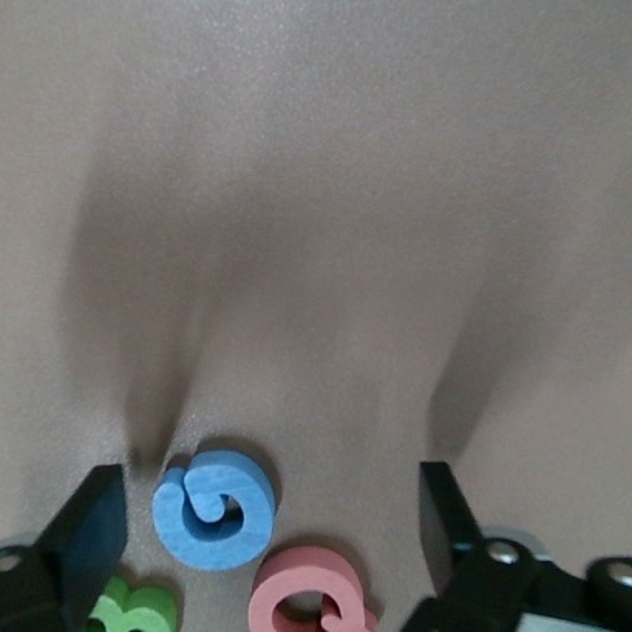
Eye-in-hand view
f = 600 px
Could you estimate how far the red letter at (311, 603) is from the fingertips of the gripper, in centimetres? Round it. Digits only.
Answer:
4
From where this photo was taken, how far away is the blue letter at (215, 509), in centimetres? Round it. Digits only.
Answer:
16
